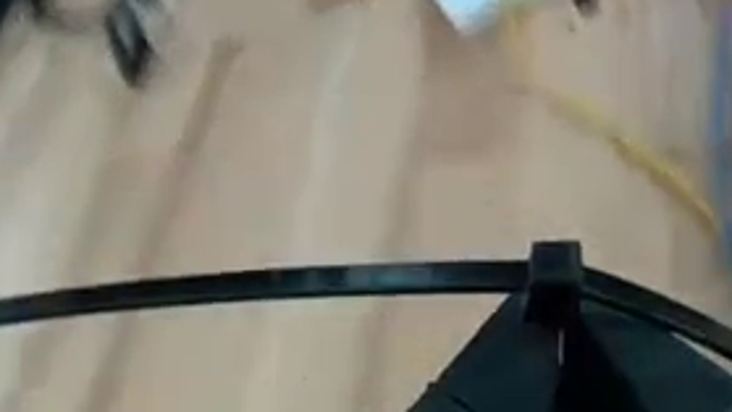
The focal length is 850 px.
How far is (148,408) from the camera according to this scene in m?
0.310

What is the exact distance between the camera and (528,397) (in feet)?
0.236

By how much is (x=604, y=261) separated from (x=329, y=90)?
0.508 feet

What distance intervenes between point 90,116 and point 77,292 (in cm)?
13.6

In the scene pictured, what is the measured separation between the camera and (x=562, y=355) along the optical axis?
0.086 meters

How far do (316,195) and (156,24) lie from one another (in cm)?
17.9

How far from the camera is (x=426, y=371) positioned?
0.268 metres

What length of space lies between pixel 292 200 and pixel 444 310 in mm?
89

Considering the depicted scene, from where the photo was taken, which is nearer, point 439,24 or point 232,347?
point 232,347

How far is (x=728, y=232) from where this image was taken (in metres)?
0.247

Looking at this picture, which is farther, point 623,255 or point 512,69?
point 512,69

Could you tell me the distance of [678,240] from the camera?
253 millimetres

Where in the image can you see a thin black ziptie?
[142,297]

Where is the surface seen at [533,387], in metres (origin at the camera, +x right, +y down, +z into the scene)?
(0.015, 0.016, 0.074)

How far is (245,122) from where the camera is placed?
380mm

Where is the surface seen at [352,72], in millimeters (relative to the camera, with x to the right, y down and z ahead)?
(-5, -58, 368)

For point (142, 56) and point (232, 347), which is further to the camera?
point (142, 56)

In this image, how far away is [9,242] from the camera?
404 mm
